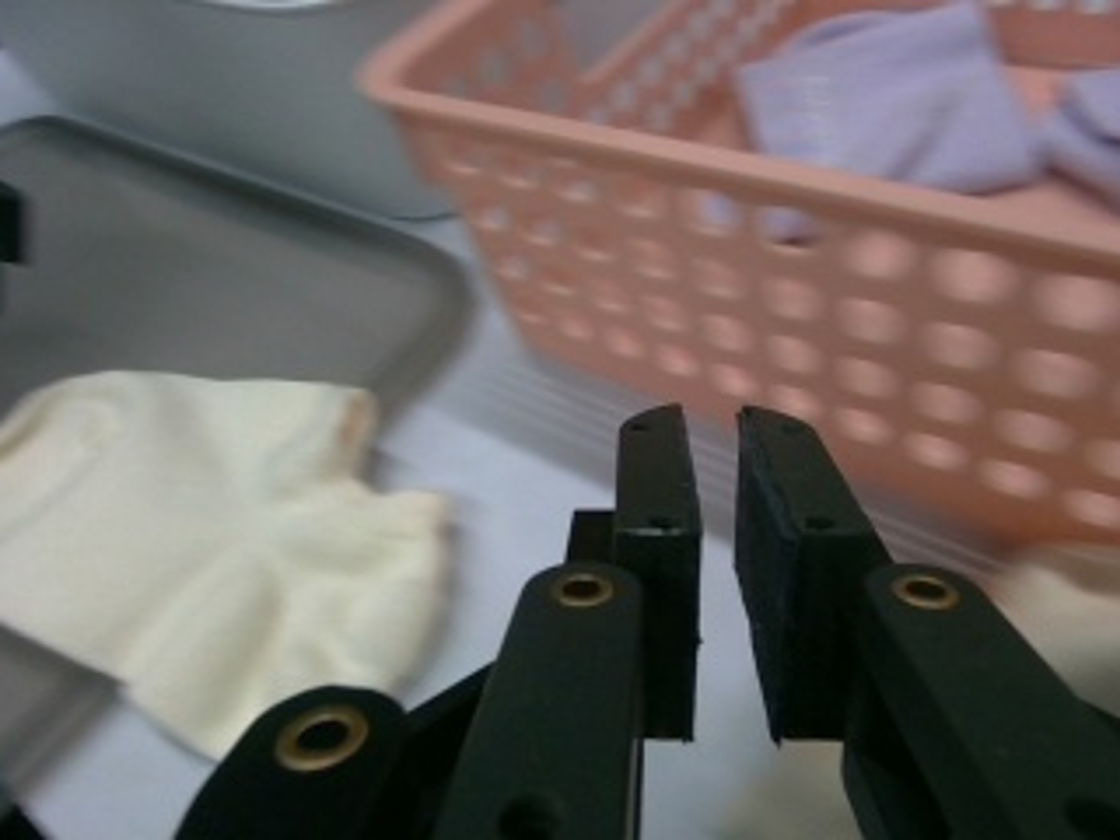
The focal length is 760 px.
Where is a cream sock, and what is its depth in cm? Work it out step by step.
Position in the image: (204, 526)
Edge pixels: (109, 677), (292, 383)
Apparent size = √((292 − 109)² + (677 − 383)²) = 346 px
True size ≈ 8.0 cm
Depth = focal length × true size ÷ apparent size = 760 × 8.0 ÷ 346 = 17.6 cm
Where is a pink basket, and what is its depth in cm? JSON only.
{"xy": [1027, 299], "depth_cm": 10.9}
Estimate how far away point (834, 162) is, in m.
0.23
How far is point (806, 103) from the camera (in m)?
0.25
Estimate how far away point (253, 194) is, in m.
0.29
